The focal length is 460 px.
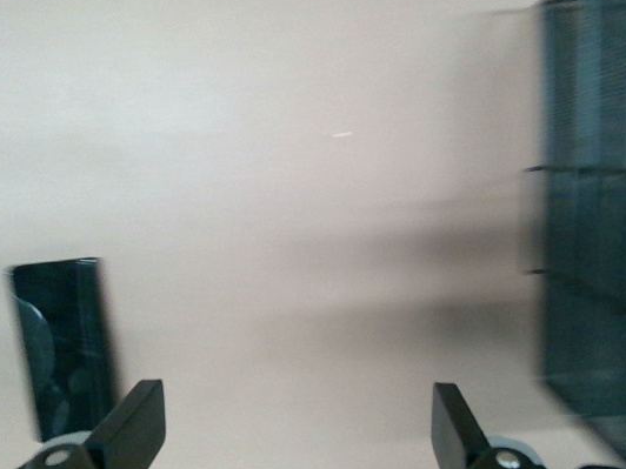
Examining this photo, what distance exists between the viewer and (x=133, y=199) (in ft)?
1.256

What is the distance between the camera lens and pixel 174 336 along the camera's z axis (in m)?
0.398

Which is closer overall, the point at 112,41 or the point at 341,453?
the point at 112,41

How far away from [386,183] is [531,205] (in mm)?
125

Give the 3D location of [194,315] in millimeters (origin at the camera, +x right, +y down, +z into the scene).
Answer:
(-101, 69, 395)

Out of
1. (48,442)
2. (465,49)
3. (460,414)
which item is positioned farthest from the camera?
(48,442)

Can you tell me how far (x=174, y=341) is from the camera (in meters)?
0.398

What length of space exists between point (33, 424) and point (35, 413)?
1.7 cm

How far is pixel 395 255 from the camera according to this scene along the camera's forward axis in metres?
0.387

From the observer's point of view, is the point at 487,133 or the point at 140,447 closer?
the point at 140,447

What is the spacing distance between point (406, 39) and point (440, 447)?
32.1cm

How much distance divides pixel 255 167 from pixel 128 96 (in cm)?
11.7

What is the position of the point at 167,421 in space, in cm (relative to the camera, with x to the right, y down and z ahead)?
(-12.8, 16.5, 40.8)

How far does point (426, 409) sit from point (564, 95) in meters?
0.295

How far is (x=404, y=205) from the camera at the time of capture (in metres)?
0.381

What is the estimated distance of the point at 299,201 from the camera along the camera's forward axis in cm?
38.2

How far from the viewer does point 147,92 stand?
1.219ft

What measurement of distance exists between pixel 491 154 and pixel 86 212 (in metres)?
0.341

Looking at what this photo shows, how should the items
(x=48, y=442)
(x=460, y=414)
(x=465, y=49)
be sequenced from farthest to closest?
(x=48, y=442), (x=465, y=49), (x=460, y=414)

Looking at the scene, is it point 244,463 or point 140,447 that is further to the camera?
point 244,463

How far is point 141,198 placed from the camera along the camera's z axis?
383 millimetres

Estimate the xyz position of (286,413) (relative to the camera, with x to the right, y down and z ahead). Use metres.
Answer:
(-0.023, 0.159, 0.406)

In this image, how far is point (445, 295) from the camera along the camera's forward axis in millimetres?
391
